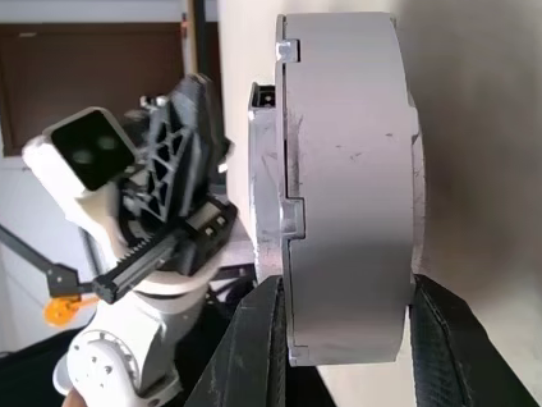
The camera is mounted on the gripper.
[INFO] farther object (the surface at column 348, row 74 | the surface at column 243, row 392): the surface at column 348, row 74
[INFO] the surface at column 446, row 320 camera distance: 0.078 meters
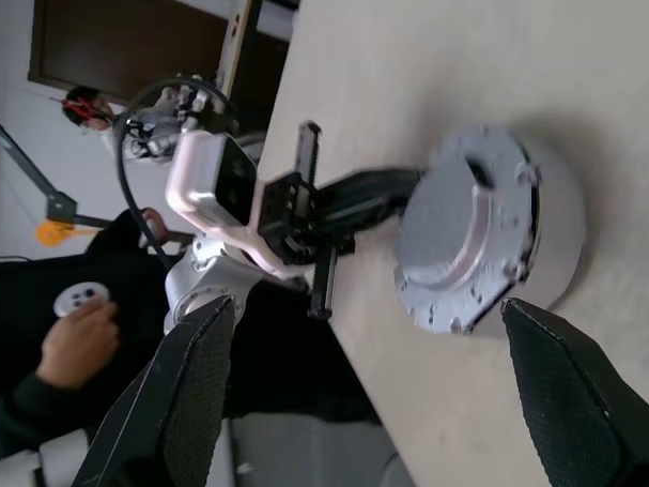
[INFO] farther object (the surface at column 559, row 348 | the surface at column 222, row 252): the surface at column 222, row 252
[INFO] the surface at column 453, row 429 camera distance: 0.193 meters
